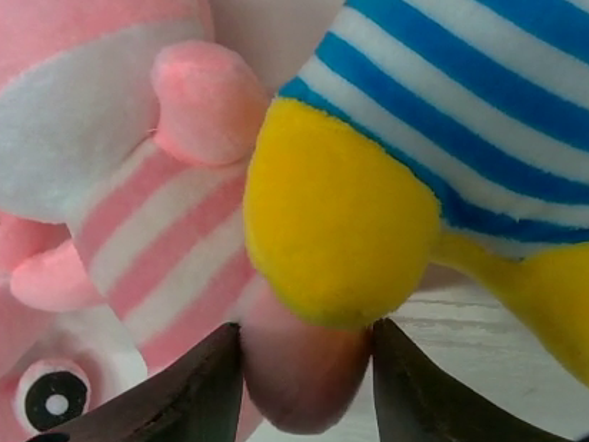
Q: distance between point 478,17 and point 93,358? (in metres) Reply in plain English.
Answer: 0.256 m or so.
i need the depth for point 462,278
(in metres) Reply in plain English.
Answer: Point 462,278 sits about 0.176 m away.
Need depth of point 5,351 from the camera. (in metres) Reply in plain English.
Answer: Around 0.234 m.
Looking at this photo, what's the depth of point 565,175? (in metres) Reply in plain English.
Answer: About 0.097 m.
